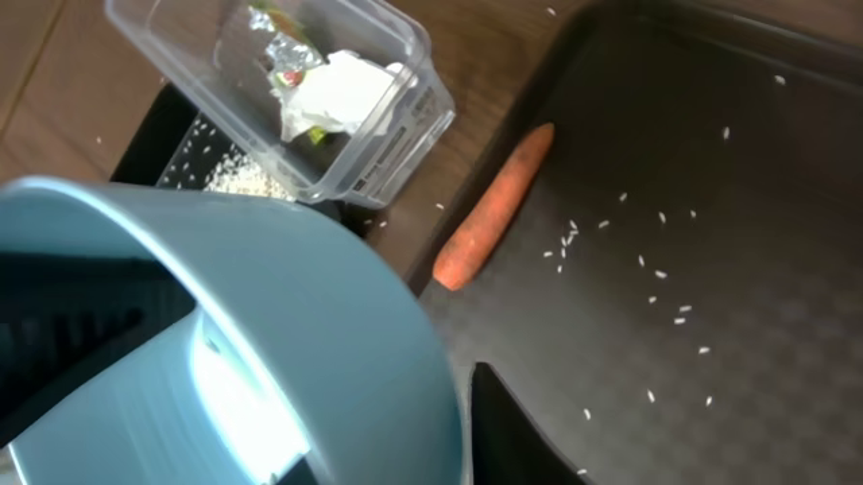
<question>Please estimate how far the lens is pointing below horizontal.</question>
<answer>67 degrees.</answer>
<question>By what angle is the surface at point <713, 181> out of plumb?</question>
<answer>90 degrees.</answer>
